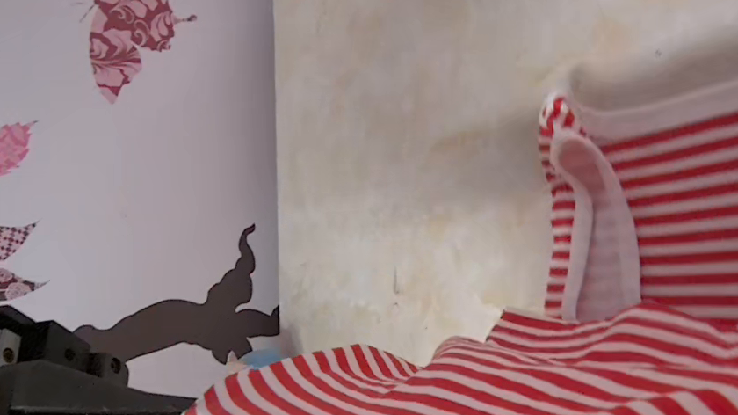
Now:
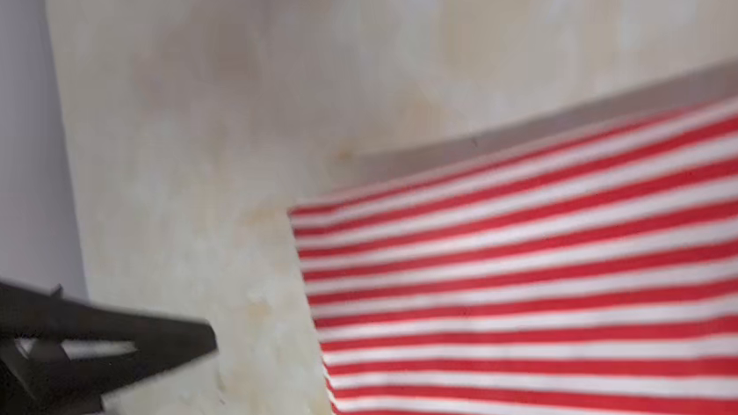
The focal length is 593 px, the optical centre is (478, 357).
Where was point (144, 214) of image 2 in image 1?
[343, 153]
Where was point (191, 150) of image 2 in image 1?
[396, 94]
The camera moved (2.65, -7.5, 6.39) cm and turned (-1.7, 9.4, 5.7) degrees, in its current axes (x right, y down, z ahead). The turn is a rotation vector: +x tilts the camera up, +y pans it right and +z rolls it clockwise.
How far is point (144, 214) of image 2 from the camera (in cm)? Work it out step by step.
Same point in image 1: (343, 153)
Lens distortion: small, but non-square pixels can throw off triangulation
Depth ≈ 47.1 cm
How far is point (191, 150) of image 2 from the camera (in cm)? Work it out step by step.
Same point in image 1: (396, 94)
Lens distortion: small, but non-square pixels can throw off triangulation
Depth ≈ 39.8 cm
